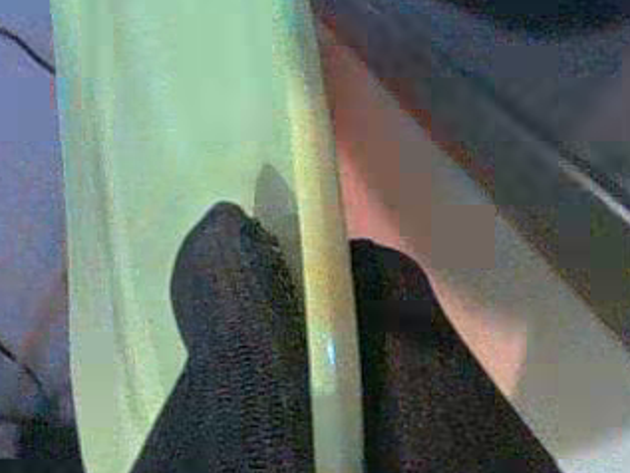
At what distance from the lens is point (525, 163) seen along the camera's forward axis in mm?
204

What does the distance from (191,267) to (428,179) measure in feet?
0.559

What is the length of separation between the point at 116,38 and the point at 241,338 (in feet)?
0.431

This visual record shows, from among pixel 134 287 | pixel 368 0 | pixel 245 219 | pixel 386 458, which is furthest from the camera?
pixel 368 0

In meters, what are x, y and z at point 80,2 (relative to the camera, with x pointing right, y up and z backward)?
(-0.060, 0.059, -0.199)

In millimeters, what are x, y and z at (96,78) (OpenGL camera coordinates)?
(-55, 40, -198)

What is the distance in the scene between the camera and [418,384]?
0.067 metres

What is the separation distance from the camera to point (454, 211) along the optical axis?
230 millimetres

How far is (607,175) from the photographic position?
0.175 meters

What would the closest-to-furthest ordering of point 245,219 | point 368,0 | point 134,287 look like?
1. point 245,219
2. point 134,287
3. point 368,0

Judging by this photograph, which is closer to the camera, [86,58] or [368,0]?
[86,58]

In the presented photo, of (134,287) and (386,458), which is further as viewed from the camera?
(134,287)

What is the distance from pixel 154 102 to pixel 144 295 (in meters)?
0.045

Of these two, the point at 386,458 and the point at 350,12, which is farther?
the point at 350,12

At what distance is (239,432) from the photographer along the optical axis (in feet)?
0.203

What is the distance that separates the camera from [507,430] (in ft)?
0.216

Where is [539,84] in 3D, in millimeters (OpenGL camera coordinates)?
(56, 38, -207)

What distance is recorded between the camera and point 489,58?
0.233 m

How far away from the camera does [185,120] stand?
0.503 feet

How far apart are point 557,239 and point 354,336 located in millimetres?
127

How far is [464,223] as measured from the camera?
0.223 meters
